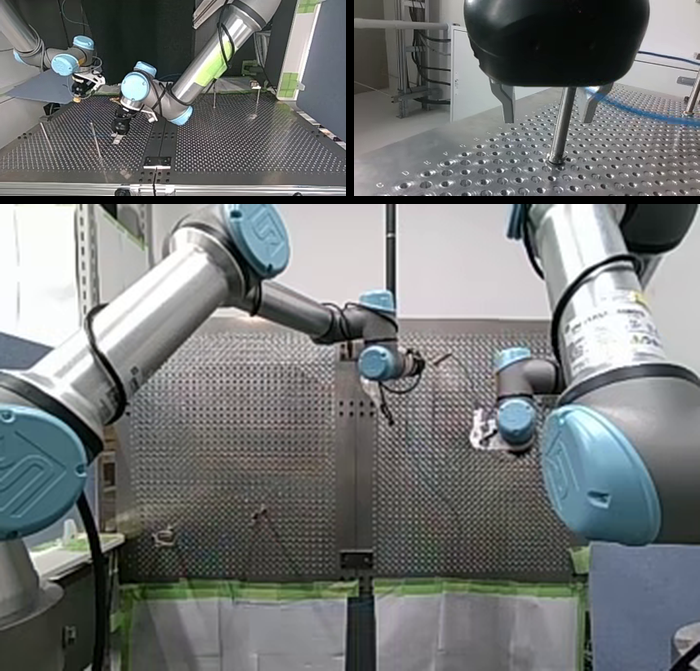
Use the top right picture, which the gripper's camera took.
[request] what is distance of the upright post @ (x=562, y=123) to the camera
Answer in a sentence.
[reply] The distance between the lens and the upright post @ (x=562, y=123) is 8.7 inches.
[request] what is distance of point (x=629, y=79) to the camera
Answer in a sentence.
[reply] The distance between the lens and point (x=629, y=79) is 41.7 inches.
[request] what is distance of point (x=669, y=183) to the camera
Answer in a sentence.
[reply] The distance between the lens and point (x=669, y=183) is 9.0 inches.
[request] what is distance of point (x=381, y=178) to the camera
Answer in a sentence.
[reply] The distance between the lens and point (x=381, y=178) is 7.2 inches.
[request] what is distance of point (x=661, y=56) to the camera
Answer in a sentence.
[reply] The distance between the lens and point (x=661, y=56) is 42.6 inches.
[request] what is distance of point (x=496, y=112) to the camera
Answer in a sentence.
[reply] The distance between the lens and point (x=496, y=112) is 13.4 inches.
